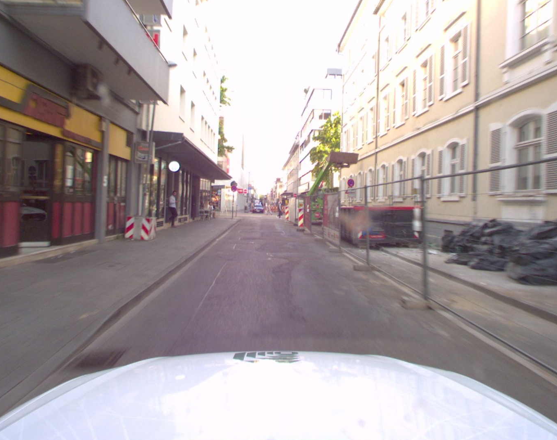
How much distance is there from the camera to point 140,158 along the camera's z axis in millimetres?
13771

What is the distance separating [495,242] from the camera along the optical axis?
1101 centimetres

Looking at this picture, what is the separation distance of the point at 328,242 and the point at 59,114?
11.0 metres

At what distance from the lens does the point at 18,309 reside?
5.03 meters

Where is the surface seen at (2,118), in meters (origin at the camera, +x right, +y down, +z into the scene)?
(-4.93, -1.80, 6.77)

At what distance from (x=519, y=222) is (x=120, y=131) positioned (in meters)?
12.1

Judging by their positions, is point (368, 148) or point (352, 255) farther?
point (368, 148)

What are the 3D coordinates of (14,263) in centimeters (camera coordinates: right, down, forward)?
(-501, 81, 732)

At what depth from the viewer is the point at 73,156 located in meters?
10.8

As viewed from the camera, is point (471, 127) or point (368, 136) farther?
point (368, 136)

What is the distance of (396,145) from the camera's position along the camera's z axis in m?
21.4

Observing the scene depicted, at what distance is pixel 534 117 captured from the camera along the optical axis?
35.5 ft

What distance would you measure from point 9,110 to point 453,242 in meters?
12.9

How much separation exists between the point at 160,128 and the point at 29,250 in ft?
29.1

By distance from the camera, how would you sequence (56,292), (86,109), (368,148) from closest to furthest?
(56,292)
(86,109)
(368,148)

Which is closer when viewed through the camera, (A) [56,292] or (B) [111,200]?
(A) [56,292]

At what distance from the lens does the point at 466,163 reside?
46.0 feet

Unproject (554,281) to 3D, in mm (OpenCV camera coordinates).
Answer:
(5428, 1186, 8173)

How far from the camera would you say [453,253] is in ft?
39.9

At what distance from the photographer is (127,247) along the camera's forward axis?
1123 centimetres

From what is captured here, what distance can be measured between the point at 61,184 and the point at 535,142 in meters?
12.2

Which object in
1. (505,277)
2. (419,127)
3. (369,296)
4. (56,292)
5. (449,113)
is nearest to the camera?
(56,292)

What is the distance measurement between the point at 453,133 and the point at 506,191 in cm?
419
